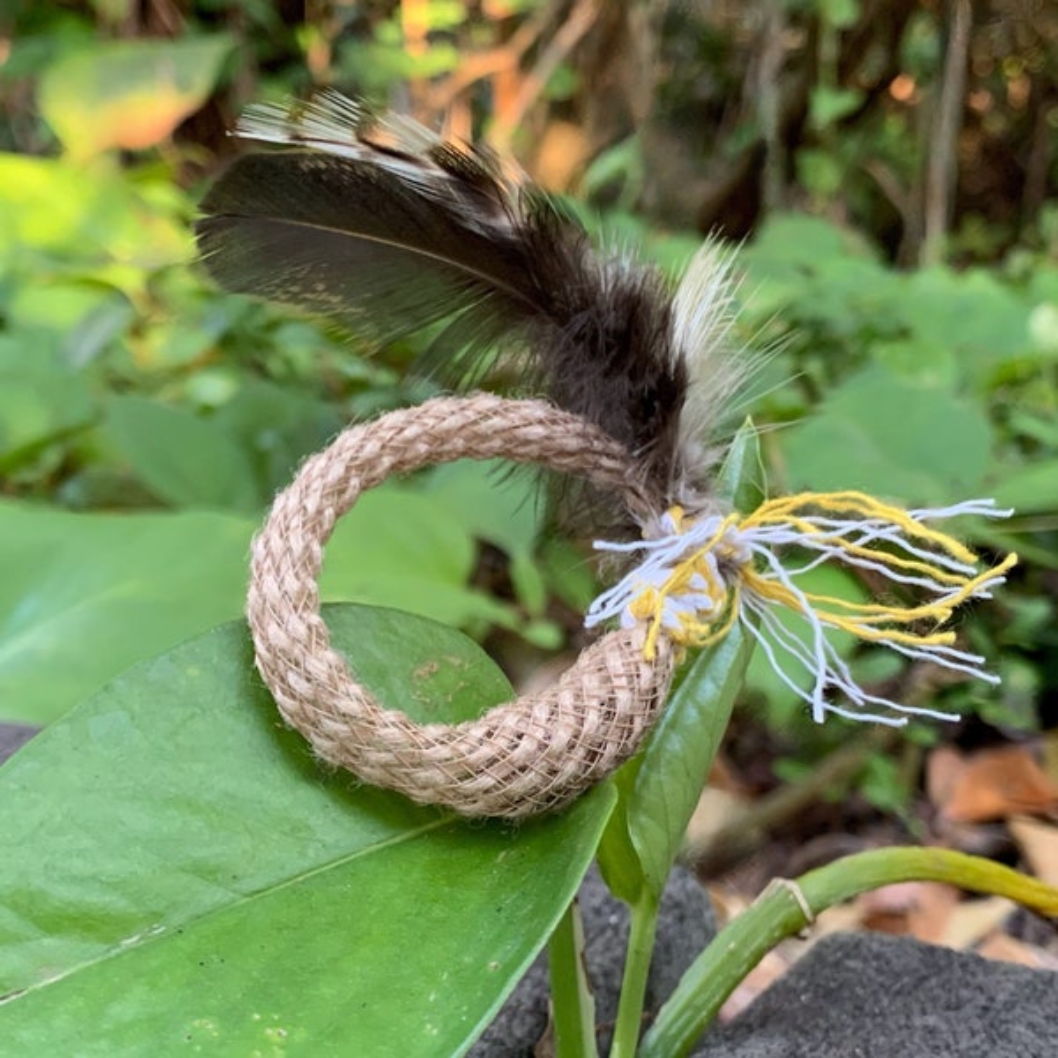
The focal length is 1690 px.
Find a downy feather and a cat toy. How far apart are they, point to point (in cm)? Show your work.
Downy feather: pixel (473, 272), depth ≈ 26.6 cm
Cat toy: pixel (586, 424), depth ≈ 26.1 cm
Offset in the image plane ≈ 3.0 cm
Depth offset = 26.6 − 26.1 = 0.5 cm
Straight-line distance = √(offset in the image plane² + depth offset²) = √(3.0² + 0.5²) = 3.0 cm
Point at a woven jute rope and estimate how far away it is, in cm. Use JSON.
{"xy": [508, 732], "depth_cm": 22.8}
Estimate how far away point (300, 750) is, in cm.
23.5
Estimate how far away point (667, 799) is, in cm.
24.8
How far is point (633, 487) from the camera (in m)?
0.27
